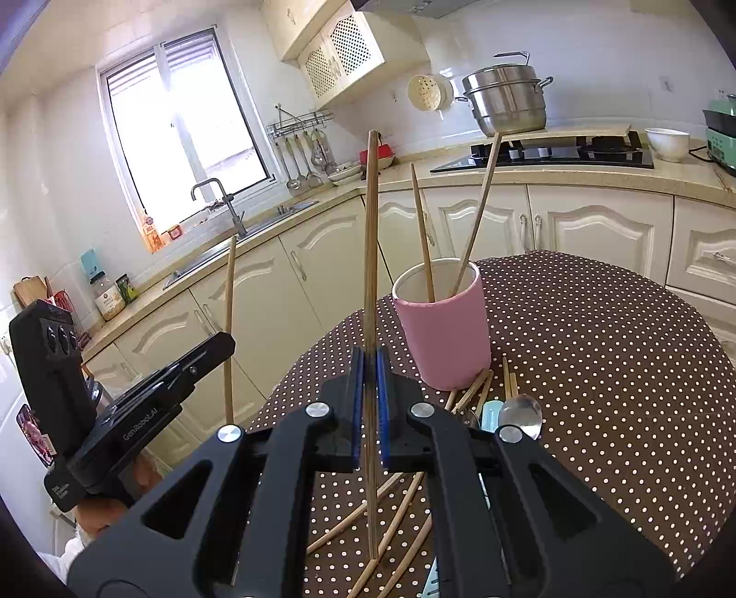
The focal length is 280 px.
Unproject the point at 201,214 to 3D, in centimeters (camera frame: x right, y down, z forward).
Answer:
(-98.8, -40.8, 142.3)

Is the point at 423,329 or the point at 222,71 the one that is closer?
the point at 423,329

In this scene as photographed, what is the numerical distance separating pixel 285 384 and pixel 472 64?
146.5 centimetres

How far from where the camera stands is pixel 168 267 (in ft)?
4.37

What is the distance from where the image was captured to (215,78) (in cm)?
129.1

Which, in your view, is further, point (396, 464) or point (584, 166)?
point (584, 166)

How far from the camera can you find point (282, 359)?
1.23 metres

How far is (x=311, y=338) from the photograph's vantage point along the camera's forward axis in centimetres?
129.6

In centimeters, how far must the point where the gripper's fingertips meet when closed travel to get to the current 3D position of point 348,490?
16.1

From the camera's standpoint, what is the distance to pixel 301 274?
121.0 centimetres

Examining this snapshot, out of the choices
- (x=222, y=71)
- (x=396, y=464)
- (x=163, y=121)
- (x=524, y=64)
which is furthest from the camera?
(x=222, y=71)

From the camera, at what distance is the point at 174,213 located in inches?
54.44

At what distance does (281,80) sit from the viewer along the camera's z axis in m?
1.44

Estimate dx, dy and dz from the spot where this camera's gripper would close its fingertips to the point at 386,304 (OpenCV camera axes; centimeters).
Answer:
(2.6, -0.4, 32.4)

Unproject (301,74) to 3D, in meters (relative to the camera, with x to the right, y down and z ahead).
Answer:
(-0.457, -1.411, 1.487)

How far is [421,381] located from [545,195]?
23.64 inches

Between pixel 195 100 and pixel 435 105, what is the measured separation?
4.827 feet

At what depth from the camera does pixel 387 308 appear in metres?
0.44

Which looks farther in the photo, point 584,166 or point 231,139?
point 231,139

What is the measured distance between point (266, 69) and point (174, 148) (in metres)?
0.78

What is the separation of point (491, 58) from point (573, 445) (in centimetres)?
141.6

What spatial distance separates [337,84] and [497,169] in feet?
3.79

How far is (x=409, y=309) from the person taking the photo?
9.14 inches

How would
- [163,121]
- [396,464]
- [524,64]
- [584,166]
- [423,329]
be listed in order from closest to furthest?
1. [396,464]
2. [423,329]
3. [584,166]
4. [524,64]
5. [163,121]

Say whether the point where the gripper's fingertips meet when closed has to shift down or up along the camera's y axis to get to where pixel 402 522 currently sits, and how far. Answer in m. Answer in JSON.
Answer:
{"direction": "down", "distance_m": 0.147}

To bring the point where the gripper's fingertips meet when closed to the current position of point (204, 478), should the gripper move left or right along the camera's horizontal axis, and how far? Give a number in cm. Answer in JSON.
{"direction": "left", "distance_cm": 4.4}

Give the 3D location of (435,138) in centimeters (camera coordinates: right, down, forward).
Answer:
(37.6, -83.0, 144.1)
